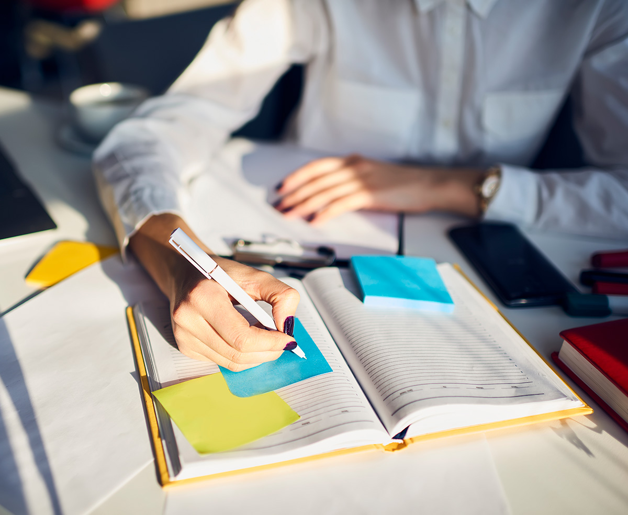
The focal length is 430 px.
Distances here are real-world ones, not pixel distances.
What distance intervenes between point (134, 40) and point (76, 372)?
1.27 metres

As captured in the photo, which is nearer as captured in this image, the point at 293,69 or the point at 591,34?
the point at 591,34

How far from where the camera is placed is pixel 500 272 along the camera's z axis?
658 mm

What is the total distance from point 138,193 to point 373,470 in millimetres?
525

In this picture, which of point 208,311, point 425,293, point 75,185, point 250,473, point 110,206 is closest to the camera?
point 250,473

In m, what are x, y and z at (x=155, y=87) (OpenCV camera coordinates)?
(-0.53, -0.57, 1.43)

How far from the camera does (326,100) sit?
1045 millimetres

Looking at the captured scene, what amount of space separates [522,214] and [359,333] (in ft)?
1.61

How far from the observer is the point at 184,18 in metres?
1.45

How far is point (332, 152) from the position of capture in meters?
1.08

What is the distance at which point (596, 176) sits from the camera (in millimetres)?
815

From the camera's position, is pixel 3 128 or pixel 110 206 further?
pixel 3 128

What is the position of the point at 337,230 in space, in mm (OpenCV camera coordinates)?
(42, -48, 763)

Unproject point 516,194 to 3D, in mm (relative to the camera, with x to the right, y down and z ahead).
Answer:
(380, -118, 804)

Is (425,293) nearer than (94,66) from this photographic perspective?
Yes

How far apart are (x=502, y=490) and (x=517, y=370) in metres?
0.13

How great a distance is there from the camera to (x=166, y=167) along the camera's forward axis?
76 cm

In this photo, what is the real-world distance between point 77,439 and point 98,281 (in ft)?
0.84

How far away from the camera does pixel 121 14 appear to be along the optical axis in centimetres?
338

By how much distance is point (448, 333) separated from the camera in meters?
0.51

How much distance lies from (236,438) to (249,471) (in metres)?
0.03

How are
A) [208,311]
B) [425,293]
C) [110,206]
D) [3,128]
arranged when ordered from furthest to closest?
[3,128] → [110,206] → [425,293] → [208,311]

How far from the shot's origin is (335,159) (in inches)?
34.7
